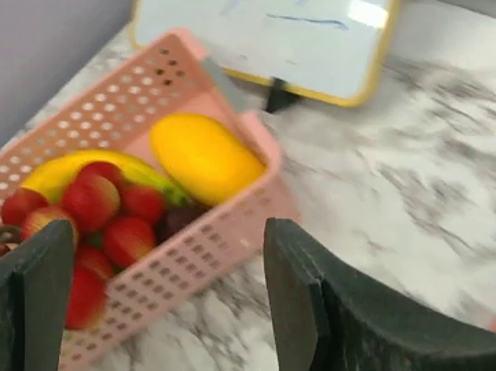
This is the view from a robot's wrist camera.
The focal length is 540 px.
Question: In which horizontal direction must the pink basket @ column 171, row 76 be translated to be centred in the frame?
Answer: right

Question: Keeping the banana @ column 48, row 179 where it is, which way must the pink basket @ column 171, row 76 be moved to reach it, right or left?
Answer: left

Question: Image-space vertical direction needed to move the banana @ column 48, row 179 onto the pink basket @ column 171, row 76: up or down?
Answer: up

